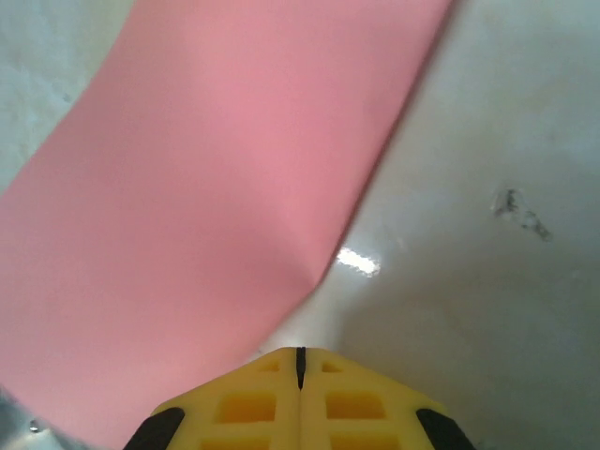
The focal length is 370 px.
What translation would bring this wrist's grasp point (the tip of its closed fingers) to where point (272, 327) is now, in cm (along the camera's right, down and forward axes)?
(-0.9, -0.5, 2.0)

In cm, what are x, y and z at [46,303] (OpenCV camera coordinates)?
(-13.6, 4.0, 19.6)

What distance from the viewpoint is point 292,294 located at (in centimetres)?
10.6

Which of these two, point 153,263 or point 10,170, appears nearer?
point 153,263

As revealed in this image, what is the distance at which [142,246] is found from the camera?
0.146m

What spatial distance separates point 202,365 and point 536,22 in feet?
0.451

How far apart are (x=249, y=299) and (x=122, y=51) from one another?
100 millimetres

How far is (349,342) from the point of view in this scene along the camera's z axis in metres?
0.097

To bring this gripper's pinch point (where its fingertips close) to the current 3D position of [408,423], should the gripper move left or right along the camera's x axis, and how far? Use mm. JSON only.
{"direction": "right", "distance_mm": 17}

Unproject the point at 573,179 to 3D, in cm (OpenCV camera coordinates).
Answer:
(4.7, -0.9, 6.3)

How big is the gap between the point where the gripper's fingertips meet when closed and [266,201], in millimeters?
46

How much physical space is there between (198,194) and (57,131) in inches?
3.95

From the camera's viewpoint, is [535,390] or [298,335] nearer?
[535,390]

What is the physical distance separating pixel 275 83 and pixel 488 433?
0.317ft

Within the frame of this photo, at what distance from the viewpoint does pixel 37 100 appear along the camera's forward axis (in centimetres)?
18.0

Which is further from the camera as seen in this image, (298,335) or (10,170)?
(10,170)

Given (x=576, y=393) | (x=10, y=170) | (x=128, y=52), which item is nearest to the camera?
(x=576, y=393)

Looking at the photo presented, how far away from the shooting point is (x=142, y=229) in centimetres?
14.4

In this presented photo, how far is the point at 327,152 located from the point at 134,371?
5.44 inches

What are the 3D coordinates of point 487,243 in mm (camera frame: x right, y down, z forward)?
(37, 3, 73)

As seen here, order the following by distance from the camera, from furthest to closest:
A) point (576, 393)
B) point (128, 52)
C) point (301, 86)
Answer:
point (128, 52) → point (301, 86) → point (576, 393)

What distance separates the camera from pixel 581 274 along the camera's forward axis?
0.213 ft

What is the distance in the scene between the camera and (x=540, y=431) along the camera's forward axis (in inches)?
2.90

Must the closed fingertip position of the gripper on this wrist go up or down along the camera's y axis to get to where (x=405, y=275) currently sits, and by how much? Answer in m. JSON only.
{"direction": "up", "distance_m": 0.025}

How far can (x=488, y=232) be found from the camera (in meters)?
0.072

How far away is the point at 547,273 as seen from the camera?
0.223ft

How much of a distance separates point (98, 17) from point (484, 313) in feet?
0.528
